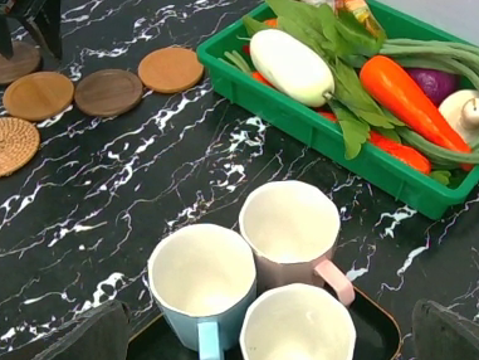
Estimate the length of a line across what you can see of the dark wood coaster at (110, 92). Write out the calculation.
Actual span ≈ 8.6 cm
Opposite edges: (76, 93), (141, 93)
Span in pixels = 141 - 76 = 65 px
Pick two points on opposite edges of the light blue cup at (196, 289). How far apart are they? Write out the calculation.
Actual span ≈ 8.0 cm
Opposite edges: (148, 271), (245, 309)
Span in pixels = √((245 - 148)² + (309 - 271)²) = 104 px
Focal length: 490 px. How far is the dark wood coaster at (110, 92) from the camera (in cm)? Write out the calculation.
Depth = focal length × actual span / span in pixels = 490 × 8.6 / 65 = 64.8 cm
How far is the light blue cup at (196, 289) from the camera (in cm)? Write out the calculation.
Depth = focal length × actual span / span in pixels = 490 × 8.0 / 104 = 37.7 cm
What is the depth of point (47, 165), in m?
0.58
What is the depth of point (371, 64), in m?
0.57
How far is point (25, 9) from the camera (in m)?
0.56
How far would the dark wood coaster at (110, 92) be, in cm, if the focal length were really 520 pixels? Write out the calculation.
Depth = focal length × actual span / span in pixels = 520 × 8.6 / 65 = 68.8 cm
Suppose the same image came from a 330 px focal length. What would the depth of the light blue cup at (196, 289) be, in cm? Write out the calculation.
Depth = focal length × actual span / span in pixels = 330 × 8.0 / 104 = 25.4 cm
